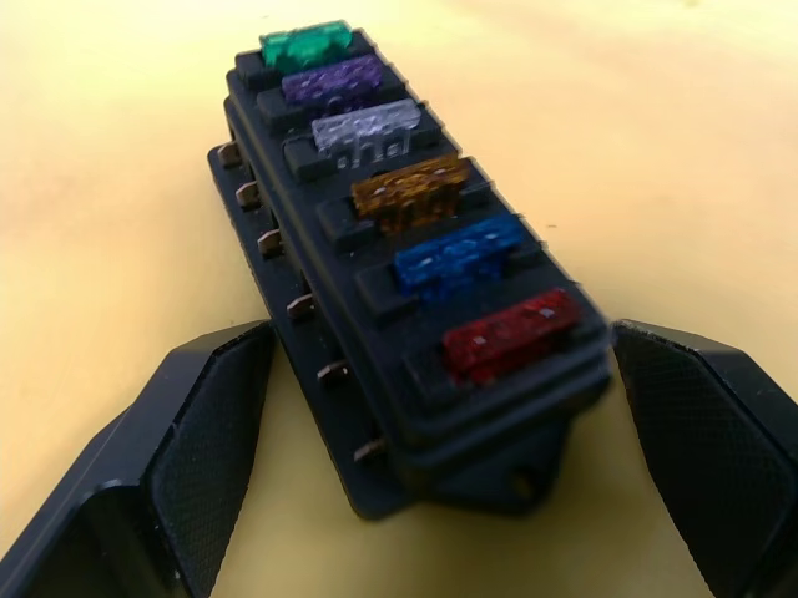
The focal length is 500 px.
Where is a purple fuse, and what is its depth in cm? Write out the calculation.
Location: (337, 87)
Opposite edges: (286, 101), (381, 77)
Span in pixels = sqrt((381 - 286)^2 + (101 - 77)^2) = 98 px
Physical span ≈ 2.1 cm
Distance from the camera = focal length * physical span / span in pixels = 500 * 2.1 / 98 = 10.7 cm
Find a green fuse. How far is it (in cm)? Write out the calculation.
Location: (294, 50)
Opposite edges: (263, 57), (351, 40)
Span in pixels = sqrt((351 - 263)^2 + (57 - 40)^2) = 90 px
Physical span ≈ 2.0 cm
Distance from the camera = focal length * physical span / span in pixels = 500 * 2.0 / 90 = 11.1 cm
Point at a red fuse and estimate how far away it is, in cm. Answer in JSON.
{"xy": [494, 345], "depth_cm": 7.1}
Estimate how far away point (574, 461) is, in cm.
9.0
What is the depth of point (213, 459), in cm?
7.2
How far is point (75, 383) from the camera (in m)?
0.10
